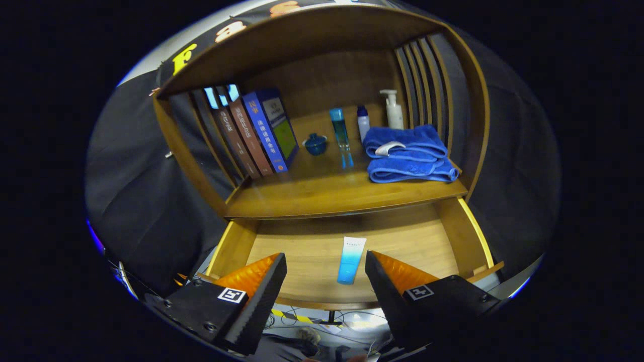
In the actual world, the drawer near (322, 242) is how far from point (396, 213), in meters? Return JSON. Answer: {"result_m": 0.191}
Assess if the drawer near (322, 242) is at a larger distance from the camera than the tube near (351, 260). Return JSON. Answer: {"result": true}
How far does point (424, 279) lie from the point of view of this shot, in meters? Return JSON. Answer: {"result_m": 0.075}
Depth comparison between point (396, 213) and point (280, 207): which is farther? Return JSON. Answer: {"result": "point (396, 213)"}
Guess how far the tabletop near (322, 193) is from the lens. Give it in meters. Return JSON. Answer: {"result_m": 0.324}
